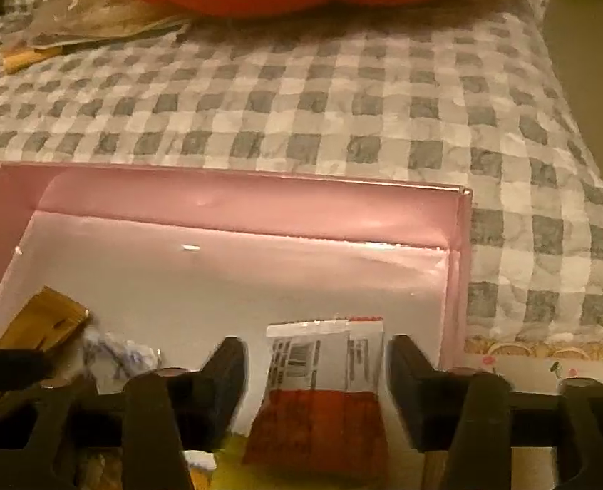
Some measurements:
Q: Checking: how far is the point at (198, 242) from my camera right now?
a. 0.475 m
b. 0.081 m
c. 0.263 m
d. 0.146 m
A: c. 0.263 m
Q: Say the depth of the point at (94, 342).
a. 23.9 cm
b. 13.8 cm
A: a. 23.9 cm
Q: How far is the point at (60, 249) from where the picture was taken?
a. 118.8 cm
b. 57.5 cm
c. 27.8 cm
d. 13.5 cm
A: c. 27.8 cm
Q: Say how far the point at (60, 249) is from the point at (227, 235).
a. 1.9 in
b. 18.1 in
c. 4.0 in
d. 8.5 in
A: c. 4.0 in
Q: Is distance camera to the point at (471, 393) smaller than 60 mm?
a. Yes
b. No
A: b. No
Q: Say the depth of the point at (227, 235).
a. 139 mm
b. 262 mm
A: b. 262 mm
